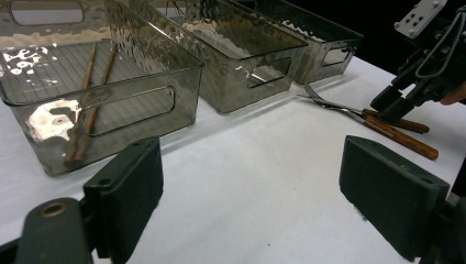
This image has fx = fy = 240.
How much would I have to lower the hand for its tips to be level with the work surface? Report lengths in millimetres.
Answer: 106 mm
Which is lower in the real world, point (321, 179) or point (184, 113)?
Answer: Point (321, 179)
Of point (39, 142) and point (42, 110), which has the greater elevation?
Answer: Point (42, 110)
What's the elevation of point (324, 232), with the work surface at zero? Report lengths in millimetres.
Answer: 0 mm
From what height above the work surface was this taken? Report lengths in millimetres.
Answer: 182 mm
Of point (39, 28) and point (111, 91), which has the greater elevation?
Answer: Point (111, 91)
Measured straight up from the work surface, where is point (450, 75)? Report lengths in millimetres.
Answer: 100 mm
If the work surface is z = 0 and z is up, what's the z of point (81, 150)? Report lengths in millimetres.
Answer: 22 mm
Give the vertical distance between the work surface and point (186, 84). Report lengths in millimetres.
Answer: 59 mm
